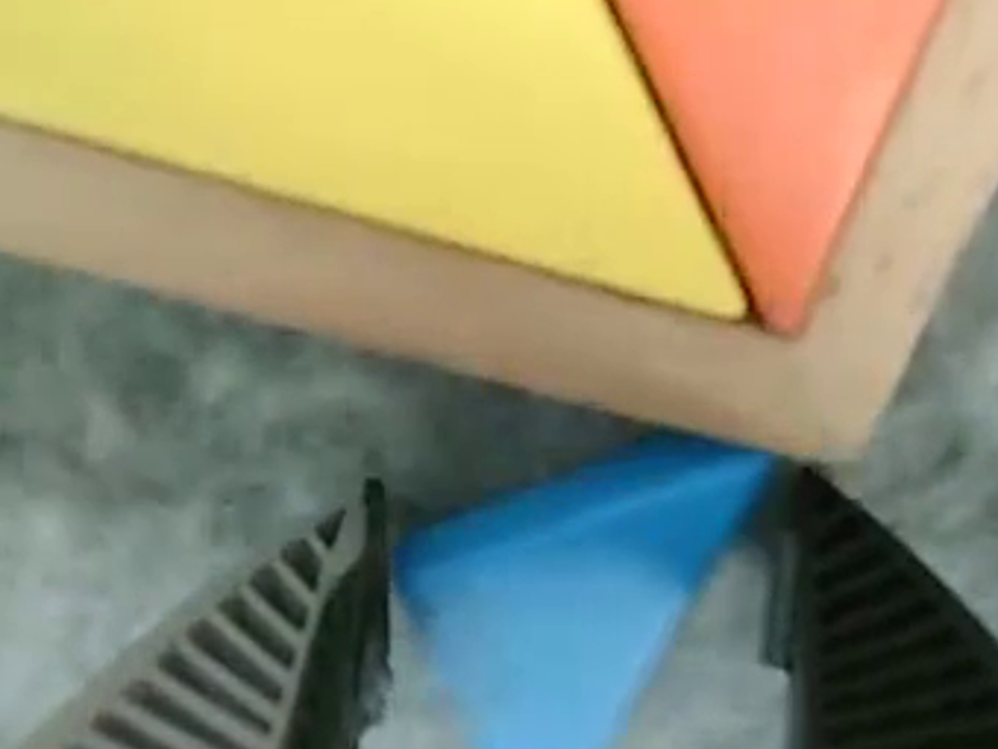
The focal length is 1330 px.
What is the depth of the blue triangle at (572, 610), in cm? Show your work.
True size ≈ 2.3 cm
Edges: (428, 526), (659, 661)
Size in pixels = √((659 - 428)² + (661 - 526)²) = 268 px
Depth = focal length · true size / size in pixels = 1330 · 2.3 / 268 = 11.4 cm
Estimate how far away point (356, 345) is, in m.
0.099
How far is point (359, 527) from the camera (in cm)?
11.2
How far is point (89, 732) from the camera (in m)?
0.091
